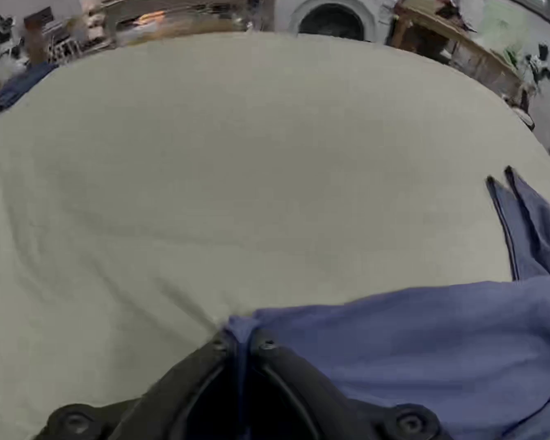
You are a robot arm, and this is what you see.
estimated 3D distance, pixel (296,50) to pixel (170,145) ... 38 centimetres
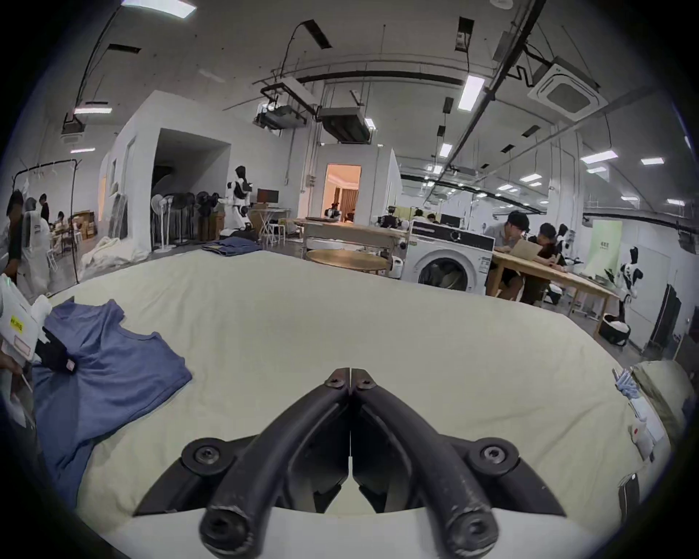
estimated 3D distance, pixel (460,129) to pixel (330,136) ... 486 centimetres
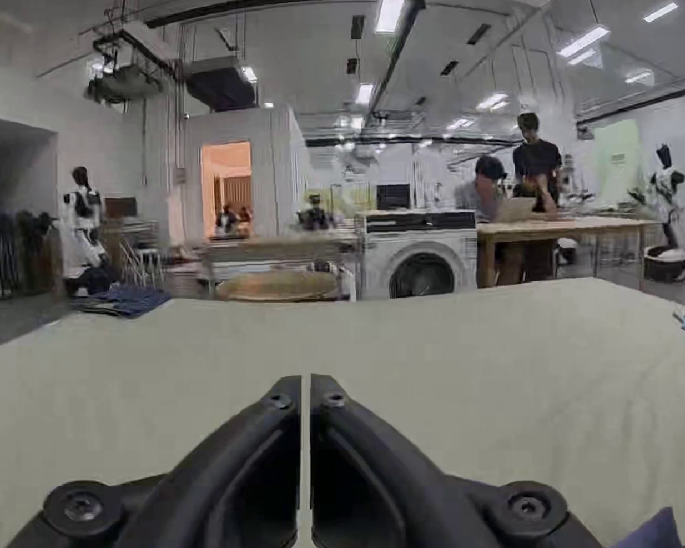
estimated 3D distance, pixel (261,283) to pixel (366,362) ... 142 centimetres
